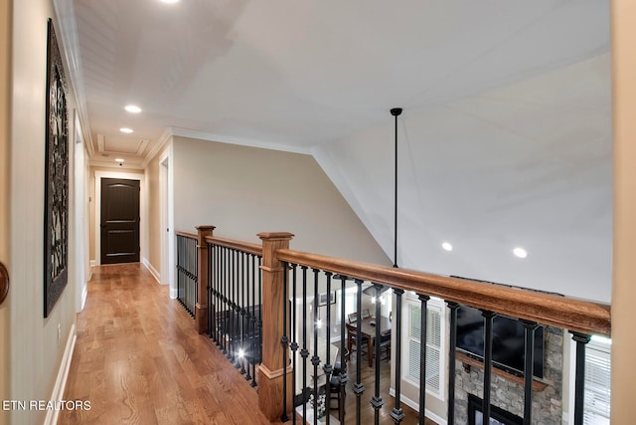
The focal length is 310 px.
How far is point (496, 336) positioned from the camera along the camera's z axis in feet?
18.4

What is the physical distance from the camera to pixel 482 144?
11.5ft

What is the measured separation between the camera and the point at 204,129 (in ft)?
14.7

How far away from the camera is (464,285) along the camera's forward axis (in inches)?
33.9

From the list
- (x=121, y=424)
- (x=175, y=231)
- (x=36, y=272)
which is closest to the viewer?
(x=36, y=272)

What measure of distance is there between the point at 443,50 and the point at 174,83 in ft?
7.81

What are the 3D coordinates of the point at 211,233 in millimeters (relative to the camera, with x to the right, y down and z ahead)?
(-1057, 206, 3031)

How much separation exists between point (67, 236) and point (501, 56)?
3.48m

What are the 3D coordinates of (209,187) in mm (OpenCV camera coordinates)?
(-1662, -379, 4680)

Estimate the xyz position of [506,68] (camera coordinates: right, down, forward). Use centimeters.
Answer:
(153, -117, 249)

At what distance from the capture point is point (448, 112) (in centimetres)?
337

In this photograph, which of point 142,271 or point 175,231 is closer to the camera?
point 175,231

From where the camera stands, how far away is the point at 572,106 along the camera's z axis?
2.65 m

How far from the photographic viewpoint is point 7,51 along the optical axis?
3.02 feet

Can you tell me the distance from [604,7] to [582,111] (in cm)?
111

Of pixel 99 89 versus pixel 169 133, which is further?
pixel 169 133

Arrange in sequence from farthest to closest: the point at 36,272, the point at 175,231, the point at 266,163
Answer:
the point at 266,163, the point at 175,231, the point at 36,272

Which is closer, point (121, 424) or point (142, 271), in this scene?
point (121, 424)

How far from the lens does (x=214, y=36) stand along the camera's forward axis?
2154 millimetres

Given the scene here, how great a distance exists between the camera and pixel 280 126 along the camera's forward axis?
432 centimetres

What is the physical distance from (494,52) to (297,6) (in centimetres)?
149

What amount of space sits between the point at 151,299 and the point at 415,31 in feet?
13.9

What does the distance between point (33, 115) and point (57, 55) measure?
879 mm
